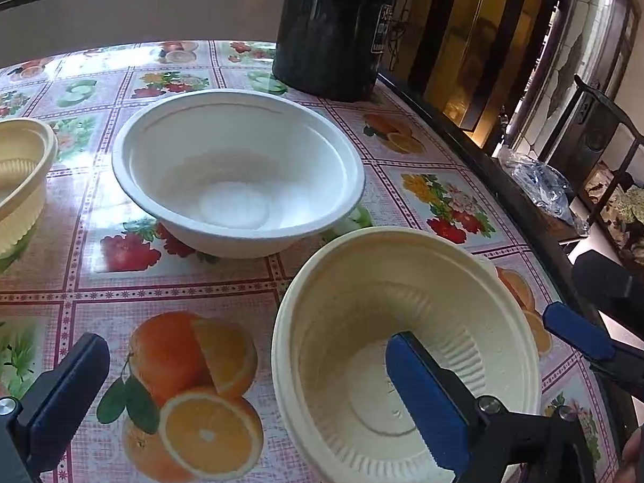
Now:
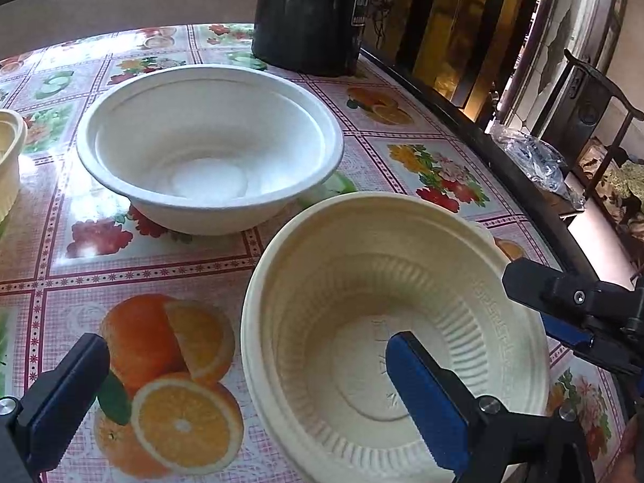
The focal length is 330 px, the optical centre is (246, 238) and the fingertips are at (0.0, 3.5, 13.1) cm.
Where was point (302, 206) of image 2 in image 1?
[325, 237]
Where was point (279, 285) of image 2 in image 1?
[304, 310]
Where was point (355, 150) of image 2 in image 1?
[371, 178]
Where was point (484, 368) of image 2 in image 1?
[482, 390]
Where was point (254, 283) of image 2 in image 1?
[285, 308]
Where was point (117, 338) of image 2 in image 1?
[145, 352]
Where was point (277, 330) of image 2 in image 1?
[299, 350]
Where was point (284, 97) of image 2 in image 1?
[309, 127]
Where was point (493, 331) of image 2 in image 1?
[492, 356]
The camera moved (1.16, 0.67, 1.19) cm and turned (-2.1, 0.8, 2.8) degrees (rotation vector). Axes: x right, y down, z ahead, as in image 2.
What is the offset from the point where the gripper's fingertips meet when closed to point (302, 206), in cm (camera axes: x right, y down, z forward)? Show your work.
Match in image 1: (325, 237)
Lens distortion: too large to triangulate
Depth ≈ 21.1 cm
Right of the camera = (x − centre x) × depth / focal length = (302 − 246) × 21.1 / 330 = 3.6 cm
Down from the camera = (y − centre y) × depth / focal length = (206 − 238) × 21.1 / 330 = -2.0 cm
From the fingertips = (right, down, depth) − fingertips = (3.6, -2.0, 21.1) − (0.0, 3.5, 13.1) = (3.6, -5.5, 8.0) cm
Between the fingers? no
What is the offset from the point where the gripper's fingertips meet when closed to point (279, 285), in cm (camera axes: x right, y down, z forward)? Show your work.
Match in image 1: (304, 310)
Lens distortion: too large to triangulate
Depth ≈ 12.5 cm
Right of the camera = (x − centre x) × depth / focal length = (279 − 246) × 12.5 / 330 = 1.2 cm
Down from the camera = (y − centre y) × depth / focal length = (285 − 238) × 12.5 / 330 = 1.8 cm
From the fingertips = (right, down, depth) − fingertips = (1.2, 1.8, 12.5) − (0.0, 3.5, 13.1) = (1.2, -1.7, -0.6) cm
Between the fingers? maybe
